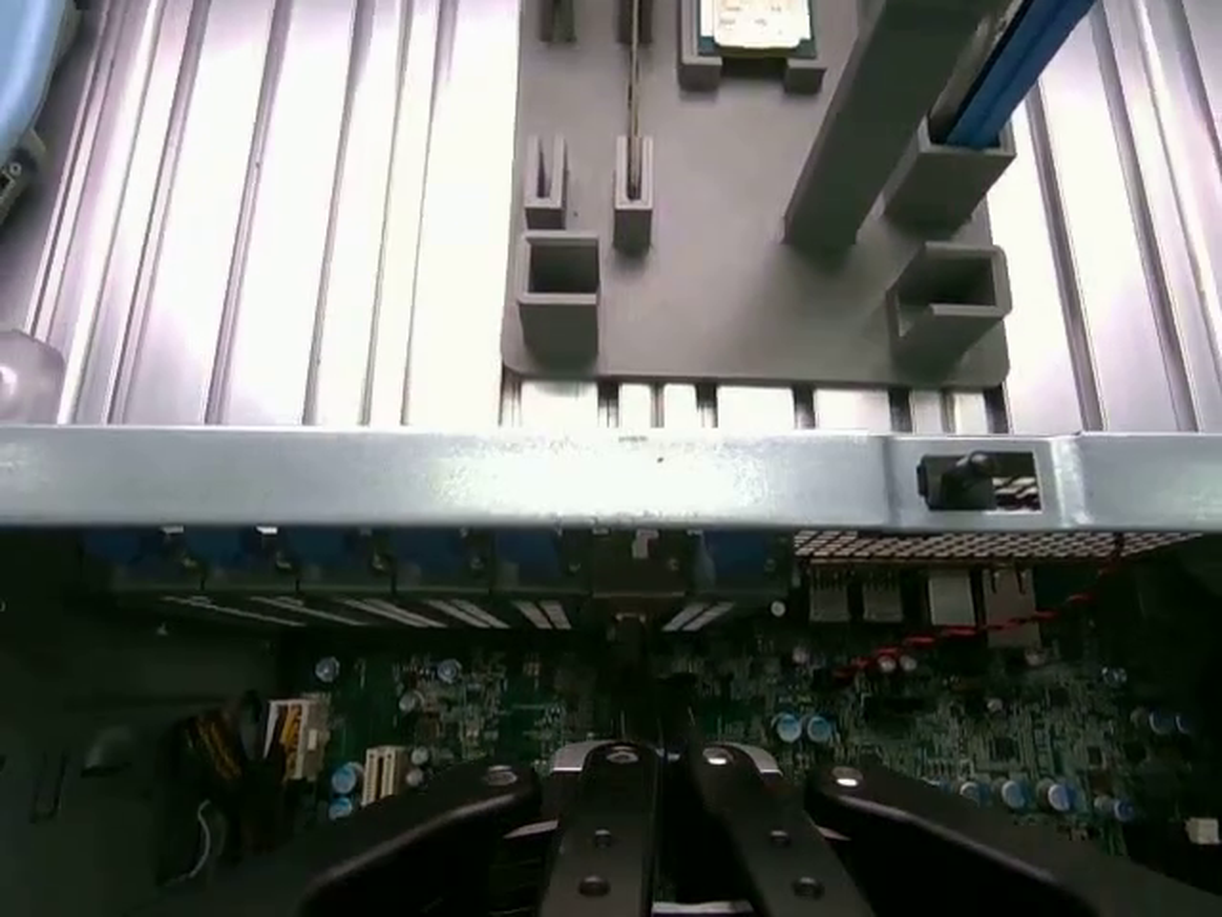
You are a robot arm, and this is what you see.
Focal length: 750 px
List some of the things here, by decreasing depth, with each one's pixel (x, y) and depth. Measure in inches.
1. gray plastic tool holder: [697, 71]; 13.2 in
2. gray plastic tool holder: [545, 174]; 12.3 in
3. gray plastic tool holder: [934, 190]; 12.2 in
4. gray plastic tool holder: [632, 214]; 11.9 in
5. gray plastic tool holder: [948, 297]; 11.6 in
6. gray plastic tool holder: [558, 274]; 11.4 in
7. green circuit board: [1039, 734]; 9.9 in
8. light blue plastic object: [820, 728]; 9.8 in
9. light blue plastic object: [789, 728]; 9.7 in
10. light blue plastic object: [1012, 793]; 9.5 in
11. light blue plastic object: [1056, 795]; 9.5 in
12. blue plastic tool: [1041, 27]; 9.4 in
13. light blue plastic object: [344, 780]; 9.4 in
14. light blue plastic object: [340, 809]; 9.3 in
15. red wire: [925, 640]; 8.7 in
16. gray plastic tool holder: [905, 54]; 8.6 in

